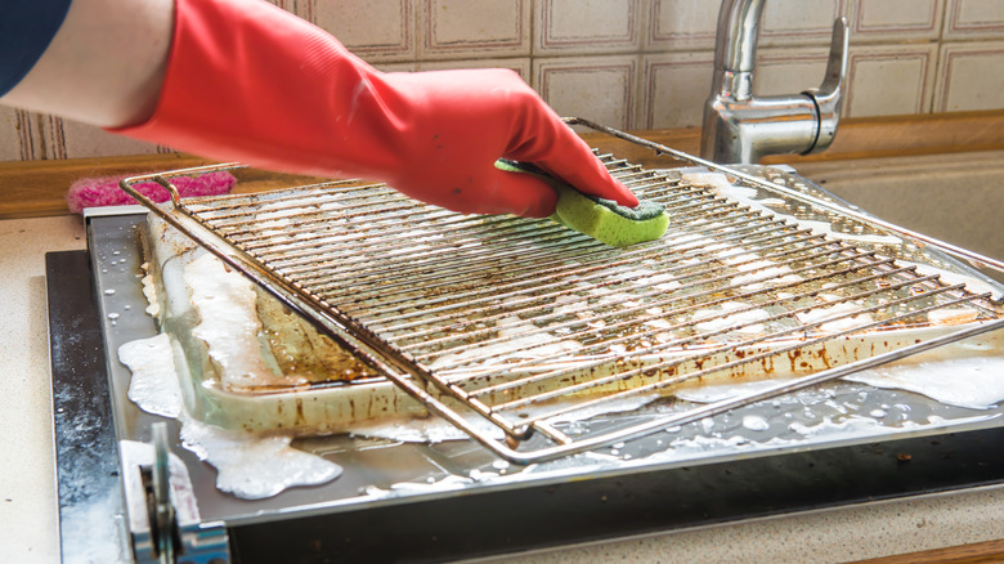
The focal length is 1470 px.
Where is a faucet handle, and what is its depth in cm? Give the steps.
Pixel: (830, 88)
Edges: (819, 151), (843, 17)
Span in the image = √((843 - 819)² + (151 - 17)²) = 136 px
True span ≈ 10.1 cm
Depth = focal length · true span / span in the image = 1470 · 10.1 / 136 = 109.2 cm
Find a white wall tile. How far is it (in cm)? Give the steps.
Pixel: (483, 63)
Edges: (418, 65), (529, 66)
Span in the image = √((529 - 418)² + (66 - 65)²) = 111 px
True span ≈ 8.7 cm
Depth = focal length · true span / span in the image = 1470 · 8.7 / 111 = 115.2 cm
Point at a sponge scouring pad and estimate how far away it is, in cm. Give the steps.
Pixel: (147, 188)
Edges: (66, 196), (236, 182)
Span in the image = √((236 - 66)² + (196 - 182)²) = 171 px
True span ≈ 11.7 cm
Depth = focal length · true span / span in the image = 1470 · 11.7 / 171 = 100.6 cm
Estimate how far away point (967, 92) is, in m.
1.280
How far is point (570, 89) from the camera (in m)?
1.167
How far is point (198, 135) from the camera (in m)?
0.701
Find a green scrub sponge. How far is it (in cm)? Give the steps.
Pixel: (603, 214)
Edges: (496, 165), (662, 235)
Span in the image = √((662 - 496)² + (235 - 165)²) = 180 px
True span ≈ 10.4 cm
Depth = focal length · true span / span in the image = 1470 · 10.4 / 180 = 84.9 cm
